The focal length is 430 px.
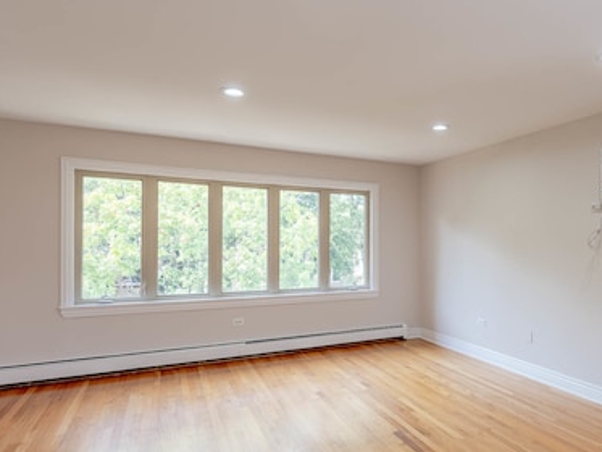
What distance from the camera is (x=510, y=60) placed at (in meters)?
2.40

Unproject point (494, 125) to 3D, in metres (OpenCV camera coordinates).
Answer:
(1.82, -0.94, 3.73)

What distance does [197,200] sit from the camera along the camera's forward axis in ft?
16.5

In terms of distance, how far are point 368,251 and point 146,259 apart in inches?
103

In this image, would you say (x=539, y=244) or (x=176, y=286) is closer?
(x=539, y=244)

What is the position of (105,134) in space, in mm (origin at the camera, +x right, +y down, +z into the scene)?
(-1852, -891, 4738)

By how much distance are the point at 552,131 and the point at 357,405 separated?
3.04 m

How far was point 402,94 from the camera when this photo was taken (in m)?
3.11

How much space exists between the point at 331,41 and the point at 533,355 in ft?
11.2

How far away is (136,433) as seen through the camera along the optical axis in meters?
3.18

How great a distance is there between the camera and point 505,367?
4101 mm

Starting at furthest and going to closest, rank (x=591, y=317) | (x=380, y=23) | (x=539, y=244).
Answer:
(x=539, y=244) > (x=591, y=317) > (x=380, y=23)

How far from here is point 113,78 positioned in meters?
3.22

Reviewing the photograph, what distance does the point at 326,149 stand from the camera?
5090mm

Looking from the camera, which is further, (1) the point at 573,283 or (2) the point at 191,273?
(2) the point at 191,273

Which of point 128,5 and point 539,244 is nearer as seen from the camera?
point 128,5

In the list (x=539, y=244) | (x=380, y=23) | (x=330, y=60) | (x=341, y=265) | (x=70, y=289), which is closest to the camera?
(x=380, y=23)

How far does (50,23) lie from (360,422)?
3.03 m

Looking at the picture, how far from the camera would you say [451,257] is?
16.7 ft

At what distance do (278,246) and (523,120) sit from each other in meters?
3.08

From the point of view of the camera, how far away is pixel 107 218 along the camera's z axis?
4.80 metres

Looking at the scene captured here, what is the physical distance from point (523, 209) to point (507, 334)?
1.34 metres

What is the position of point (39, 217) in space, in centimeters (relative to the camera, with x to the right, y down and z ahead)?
(-234, -7, 453)
